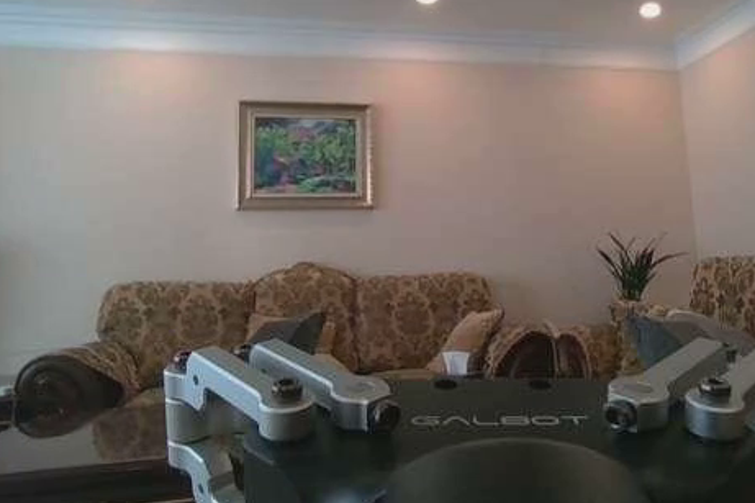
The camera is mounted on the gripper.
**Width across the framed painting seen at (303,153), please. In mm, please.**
777 millimetres

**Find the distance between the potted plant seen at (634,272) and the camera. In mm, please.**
3863 millimetres

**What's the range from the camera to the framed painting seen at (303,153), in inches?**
151 inches

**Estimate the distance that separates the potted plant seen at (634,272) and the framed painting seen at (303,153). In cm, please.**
211 centimetres

